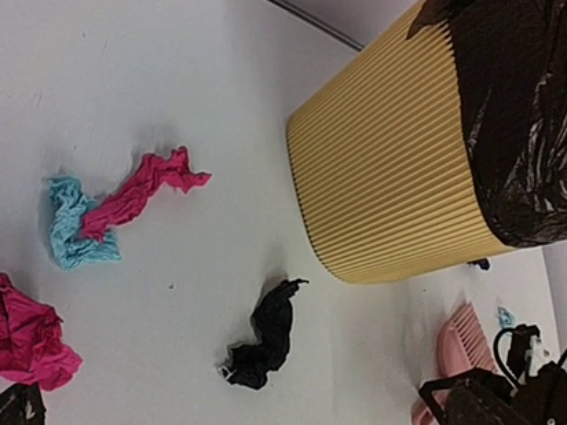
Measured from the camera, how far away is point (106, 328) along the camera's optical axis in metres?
0.290

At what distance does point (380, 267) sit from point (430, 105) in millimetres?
153

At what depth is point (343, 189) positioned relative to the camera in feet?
1.315

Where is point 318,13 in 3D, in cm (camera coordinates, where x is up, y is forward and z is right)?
(28.0, 62.1, 5.3)

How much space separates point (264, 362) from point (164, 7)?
1.126ft

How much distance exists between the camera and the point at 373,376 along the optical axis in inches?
16.90

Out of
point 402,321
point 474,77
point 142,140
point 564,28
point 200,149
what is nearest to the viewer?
point 564,28

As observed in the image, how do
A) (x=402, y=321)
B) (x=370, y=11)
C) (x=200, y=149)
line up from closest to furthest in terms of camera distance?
(x=200, y=149) < (x=402, y=321) < (x=370, y=11)

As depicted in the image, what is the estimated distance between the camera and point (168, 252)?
0.340 metres

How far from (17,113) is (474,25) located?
0.330 m

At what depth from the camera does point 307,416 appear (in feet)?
1.201

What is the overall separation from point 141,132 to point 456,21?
257 millimetres

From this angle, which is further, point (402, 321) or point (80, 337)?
point (402, 321)

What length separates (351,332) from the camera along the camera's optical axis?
43.1 centimetres

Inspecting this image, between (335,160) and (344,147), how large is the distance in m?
0.017

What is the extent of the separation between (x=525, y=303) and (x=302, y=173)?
19.74 inches

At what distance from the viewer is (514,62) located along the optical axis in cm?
26.5

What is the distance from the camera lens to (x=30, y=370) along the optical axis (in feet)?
0.729

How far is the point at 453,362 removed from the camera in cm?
51.3

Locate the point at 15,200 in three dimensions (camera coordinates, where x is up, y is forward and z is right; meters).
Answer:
(0.006, 0.277, -0.177)

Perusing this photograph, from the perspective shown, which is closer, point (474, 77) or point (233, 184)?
point (474, 77)

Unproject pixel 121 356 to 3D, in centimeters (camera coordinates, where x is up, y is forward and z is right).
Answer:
(-9.8, 28.9, -10.5)

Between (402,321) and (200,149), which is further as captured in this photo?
(402,321)
